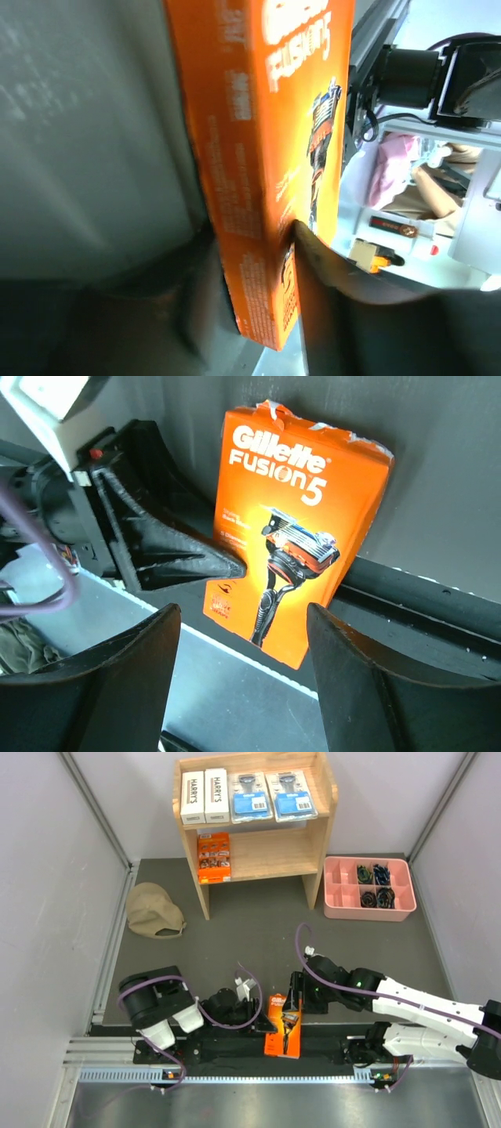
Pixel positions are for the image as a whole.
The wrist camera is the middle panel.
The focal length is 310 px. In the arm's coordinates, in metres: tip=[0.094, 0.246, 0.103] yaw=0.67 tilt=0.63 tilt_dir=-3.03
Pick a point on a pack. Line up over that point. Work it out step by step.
Pack: at (301, 524)
Spot straight below the gripper: (300, 550)
Error right in the picture ≈ -0.001 m
Error up in the picture ≈ 0.018 m
Picture right, in the arm's axes = (cos(yaw), sin(yaw)) = (cos(0.67), sin(0.67)) = (0.784, 0.621)
Picture up, in the arm's axes = (-sin(yaw), cos(yaw)) = (-0.621, 0.784)
Move = error right * picture right + error up * picture up = -0.001 * (0.784, 0.621) + 0.018 * (-0.621, 0.784) = (-0.012, 0.013) m
New position = tip + move = (0.094, 0.246) + (-0.012, 0.013) = (0.082, 0.259) m
Distance to move = sqrt((-0.012)^2 + 0.013^2) = 0.018 m
Lined up before the move (within 0.02 m)? 0.018 < 0.02, so yes
